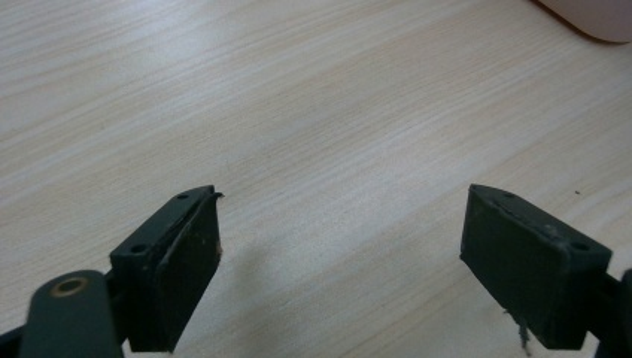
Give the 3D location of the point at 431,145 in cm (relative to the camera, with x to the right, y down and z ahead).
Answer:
(5.4, -1.5, 15.0)

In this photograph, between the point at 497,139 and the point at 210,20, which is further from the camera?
the point at 210,20

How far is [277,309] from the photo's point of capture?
0.120 metres

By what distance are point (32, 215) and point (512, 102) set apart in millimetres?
228

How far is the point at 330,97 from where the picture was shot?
0.536 feet

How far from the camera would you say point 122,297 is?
6.4 centimetres

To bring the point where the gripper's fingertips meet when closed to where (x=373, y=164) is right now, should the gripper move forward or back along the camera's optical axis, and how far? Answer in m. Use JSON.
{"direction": "forward", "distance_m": 0.033}

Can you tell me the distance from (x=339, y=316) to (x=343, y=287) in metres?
0.011

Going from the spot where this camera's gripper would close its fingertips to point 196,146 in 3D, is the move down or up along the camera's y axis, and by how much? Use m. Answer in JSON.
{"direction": "up", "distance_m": 0.021}

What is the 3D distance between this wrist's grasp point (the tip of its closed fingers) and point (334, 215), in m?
0.024

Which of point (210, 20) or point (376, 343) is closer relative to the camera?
point (376, 343)

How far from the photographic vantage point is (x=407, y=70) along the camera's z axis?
173mm

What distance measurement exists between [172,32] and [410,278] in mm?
182

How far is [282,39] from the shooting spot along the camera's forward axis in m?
0.182

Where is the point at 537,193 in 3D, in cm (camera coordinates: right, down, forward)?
(9.7, 0.6, 14.0)

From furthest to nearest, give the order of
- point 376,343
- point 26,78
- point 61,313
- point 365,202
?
point 26,78
point 365,202
point 376,343
point 61,313

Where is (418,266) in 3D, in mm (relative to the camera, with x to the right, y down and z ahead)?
(40, 34, 125)

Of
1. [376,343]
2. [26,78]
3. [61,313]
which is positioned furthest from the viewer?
[26,78]

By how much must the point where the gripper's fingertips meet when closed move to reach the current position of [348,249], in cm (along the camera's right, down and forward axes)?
(0.3, 2.2, 1.7)

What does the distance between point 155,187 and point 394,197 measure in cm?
10.4

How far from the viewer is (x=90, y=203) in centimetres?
13.7

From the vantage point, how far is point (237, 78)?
16.9 centimetres

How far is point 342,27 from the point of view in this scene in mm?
187

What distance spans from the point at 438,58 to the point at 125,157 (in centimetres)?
16.8

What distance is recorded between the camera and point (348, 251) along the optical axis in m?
0.129

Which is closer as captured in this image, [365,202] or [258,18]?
[365,202]

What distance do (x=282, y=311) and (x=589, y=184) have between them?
142 mm
